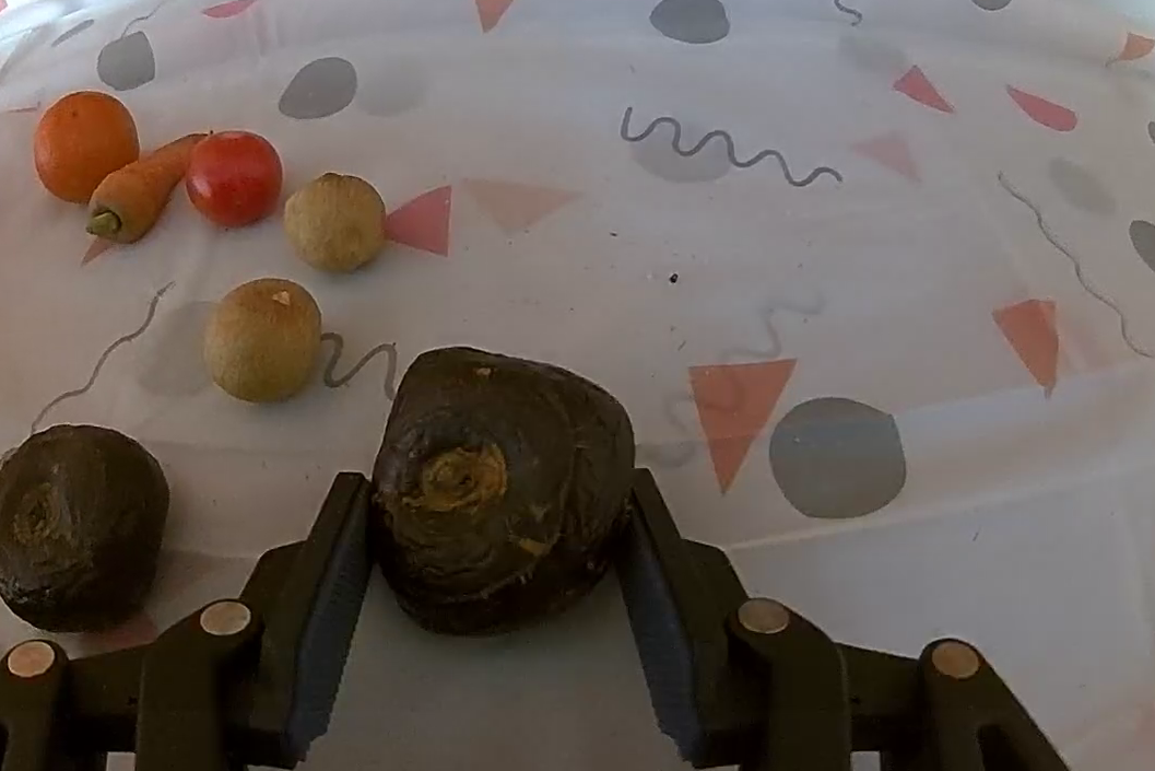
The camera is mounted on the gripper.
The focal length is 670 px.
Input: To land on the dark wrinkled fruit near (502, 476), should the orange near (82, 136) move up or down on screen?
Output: down
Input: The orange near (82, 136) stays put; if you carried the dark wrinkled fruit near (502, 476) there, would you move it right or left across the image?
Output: left
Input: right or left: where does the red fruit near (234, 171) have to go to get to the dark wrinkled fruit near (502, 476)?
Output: right
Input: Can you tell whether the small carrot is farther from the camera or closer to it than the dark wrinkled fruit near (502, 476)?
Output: farther
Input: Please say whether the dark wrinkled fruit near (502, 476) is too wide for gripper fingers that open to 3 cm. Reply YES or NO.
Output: YES
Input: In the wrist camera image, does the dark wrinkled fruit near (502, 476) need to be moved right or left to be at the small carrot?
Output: left
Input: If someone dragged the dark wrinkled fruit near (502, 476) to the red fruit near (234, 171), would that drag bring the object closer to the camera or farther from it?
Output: farther
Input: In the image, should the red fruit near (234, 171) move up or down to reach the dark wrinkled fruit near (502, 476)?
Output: down
